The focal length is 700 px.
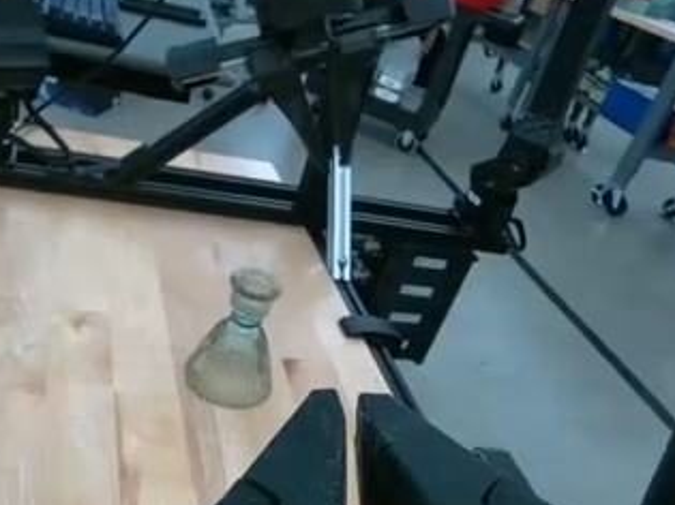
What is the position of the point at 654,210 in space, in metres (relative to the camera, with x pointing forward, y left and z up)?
(4.612, -2.008, 0.257)

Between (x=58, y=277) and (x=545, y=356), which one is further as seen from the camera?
(x=545, y=356)

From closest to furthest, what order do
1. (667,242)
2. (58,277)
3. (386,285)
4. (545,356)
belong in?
1. (58,277)
2. (386,285)
3. (545,356)
4. (667,242)

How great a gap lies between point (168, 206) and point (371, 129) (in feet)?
11.562

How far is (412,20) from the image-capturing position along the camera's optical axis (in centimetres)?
44.8

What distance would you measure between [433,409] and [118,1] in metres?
1.470

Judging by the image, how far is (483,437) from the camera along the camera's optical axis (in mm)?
2075

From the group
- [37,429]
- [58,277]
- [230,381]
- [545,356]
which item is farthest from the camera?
[545,356]

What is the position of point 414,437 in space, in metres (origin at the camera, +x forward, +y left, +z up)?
(0.087, -0.009, -0.023)

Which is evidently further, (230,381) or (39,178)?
(39,178)

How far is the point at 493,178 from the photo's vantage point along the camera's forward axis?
88.9cm

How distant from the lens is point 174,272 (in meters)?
0.644

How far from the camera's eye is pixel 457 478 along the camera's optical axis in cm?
7.4

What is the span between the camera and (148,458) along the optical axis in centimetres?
43.9

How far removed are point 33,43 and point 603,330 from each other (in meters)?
2.688

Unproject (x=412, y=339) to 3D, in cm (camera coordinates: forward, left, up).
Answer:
(95.0, -9.9, -11.9)

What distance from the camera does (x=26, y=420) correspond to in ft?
1.422

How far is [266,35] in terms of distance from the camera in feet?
1.416

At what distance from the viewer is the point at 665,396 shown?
8.467ft

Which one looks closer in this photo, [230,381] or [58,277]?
[230,381]

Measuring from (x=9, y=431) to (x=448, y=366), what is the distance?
6.664ft

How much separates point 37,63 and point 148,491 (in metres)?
0.446

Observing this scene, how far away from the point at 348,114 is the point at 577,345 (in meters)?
2.521
